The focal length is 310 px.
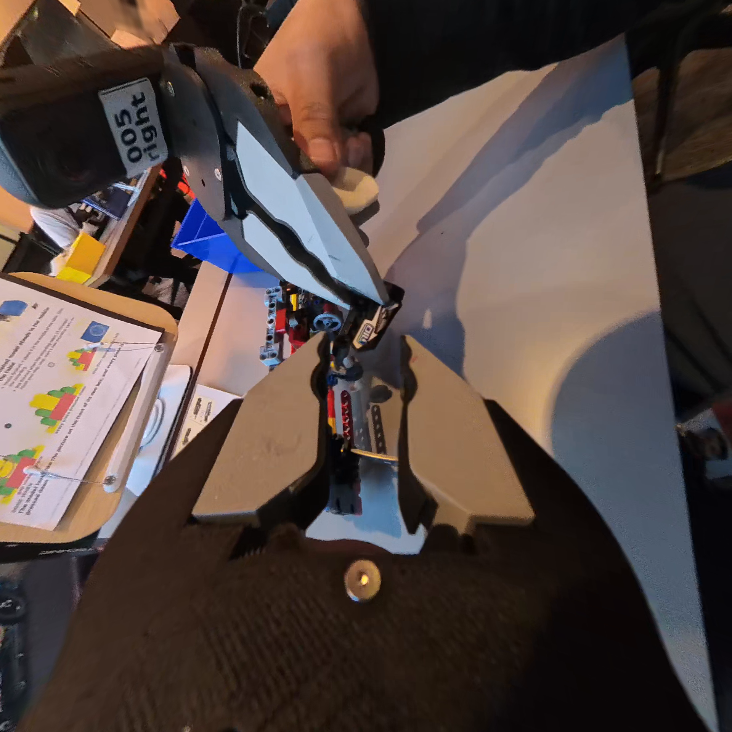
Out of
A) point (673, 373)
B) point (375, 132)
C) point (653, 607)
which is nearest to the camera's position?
point (653, 607)

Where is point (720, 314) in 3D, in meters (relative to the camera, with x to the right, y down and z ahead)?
(0.274, -0.040, 0.237)

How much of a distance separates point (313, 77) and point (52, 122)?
0.116 metres

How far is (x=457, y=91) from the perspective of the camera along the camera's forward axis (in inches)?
8.91

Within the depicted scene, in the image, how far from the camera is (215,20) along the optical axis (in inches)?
87.75

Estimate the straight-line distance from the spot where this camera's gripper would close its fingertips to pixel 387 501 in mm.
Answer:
158

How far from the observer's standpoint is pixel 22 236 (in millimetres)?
2325

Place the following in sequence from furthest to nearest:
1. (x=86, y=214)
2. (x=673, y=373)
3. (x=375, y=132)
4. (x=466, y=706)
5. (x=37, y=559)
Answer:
(x=86, y=214), (x=37, y=559), (x=673, y=373), (x=375, y=132), (x=466, y=706)

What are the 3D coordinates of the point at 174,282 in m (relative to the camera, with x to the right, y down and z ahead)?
(-1.436, -0.626, 2.297)

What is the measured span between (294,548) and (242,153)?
16.7cm

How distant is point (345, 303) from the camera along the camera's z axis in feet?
0.507

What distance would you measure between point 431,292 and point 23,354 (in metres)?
0.541

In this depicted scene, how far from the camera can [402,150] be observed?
15.65 inches

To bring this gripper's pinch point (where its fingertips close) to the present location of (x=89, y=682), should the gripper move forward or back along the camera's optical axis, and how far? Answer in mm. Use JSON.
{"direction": "back", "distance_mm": 110}

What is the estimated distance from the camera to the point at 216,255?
49.7 centimetres

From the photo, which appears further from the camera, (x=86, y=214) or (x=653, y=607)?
(x=86, y=214)

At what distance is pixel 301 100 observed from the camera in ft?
0.510

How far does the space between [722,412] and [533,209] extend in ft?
0.671

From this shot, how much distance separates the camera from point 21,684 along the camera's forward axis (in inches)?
15.45

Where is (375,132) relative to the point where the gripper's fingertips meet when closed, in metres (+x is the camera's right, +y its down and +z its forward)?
(0.007, -0.142, 0.054)

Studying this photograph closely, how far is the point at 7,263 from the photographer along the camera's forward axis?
2326 millimetres

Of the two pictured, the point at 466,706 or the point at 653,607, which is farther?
the point at 653,607

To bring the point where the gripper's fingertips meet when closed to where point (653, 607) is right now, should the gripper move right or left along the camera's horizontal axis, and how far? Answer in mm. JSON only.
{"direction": "right", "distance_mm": 139}

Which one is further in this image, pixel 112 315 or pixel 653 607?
pixel 112 315

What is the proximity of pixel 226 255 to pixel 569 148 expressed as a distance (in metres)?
0.449

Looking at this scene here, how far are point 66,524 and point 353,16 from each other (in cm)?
58.1

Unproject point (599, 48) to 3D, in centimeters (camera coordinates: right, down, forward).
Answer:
(20.8, -28.3, 27.3)
